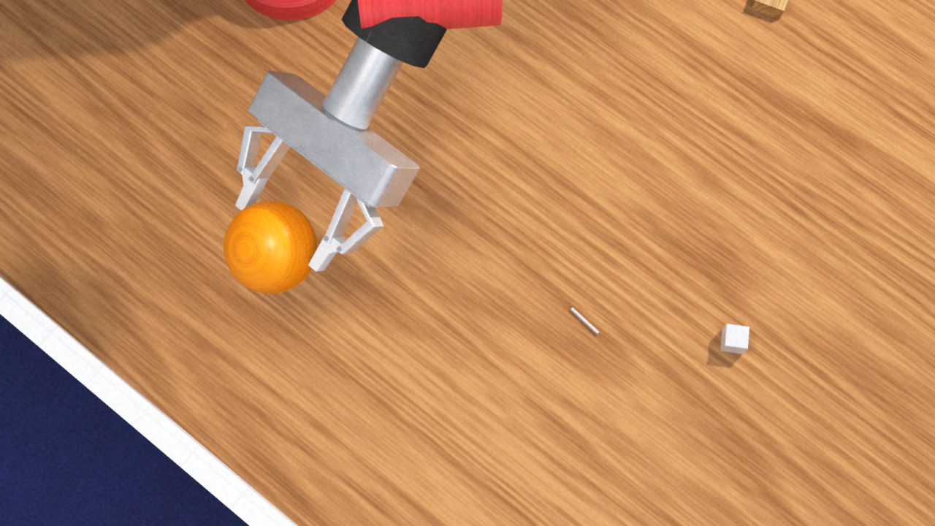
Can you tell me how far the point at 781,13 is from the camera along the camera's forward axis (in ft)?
4.330

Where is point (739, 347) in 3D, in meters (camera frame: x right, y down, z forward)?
(0.273, 0.085, 1.190)

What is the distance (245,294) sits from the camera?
122.7 centimetres

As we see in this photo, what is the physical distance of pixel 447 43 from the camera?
1.318 metres

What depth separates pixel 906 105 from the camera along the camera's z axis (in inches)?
51.14

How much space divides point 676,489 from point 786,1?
0.553 m

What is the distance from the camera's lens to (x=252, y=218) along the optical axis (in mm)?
984

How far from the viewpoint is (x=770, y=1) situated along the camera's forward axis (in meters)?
1.317

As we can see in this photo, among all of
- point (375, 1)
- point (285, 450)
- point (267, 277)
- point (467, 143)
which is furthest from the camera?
point (467, 143)

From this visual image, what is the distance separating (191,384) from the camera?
1197 mm

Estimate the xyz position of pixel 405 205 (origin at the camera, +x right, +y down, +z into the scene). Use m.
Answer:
(-0.065, -0.061, 1.258)

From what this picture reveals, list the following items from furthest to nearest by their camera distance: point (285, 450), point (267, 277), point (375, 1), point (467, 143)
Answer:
point (467, 143) > point (285, 450) > point (267, 277) > point (375, 1)

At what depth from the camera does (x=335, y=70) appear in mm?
1307

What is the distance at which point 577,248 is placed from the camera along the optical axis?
4.084 feet

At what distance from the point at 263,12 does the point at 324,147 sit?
416 mm

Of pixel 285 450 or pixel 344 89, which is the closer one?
pixel 344 89

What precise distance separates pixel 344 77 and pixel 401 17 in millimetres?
75

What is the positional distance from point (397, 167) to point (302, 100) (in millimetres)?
102

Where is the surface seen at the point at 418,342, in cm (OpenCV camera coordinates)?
(-5.0, 8.2, 121.2)

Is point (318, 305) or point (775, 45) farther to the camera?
point (775, 45)

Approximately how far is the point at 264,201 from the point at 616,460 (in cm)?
44.0

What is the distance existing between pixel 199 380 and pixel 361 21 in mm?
459

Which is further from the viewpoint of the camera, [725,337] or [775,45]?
[775,45]
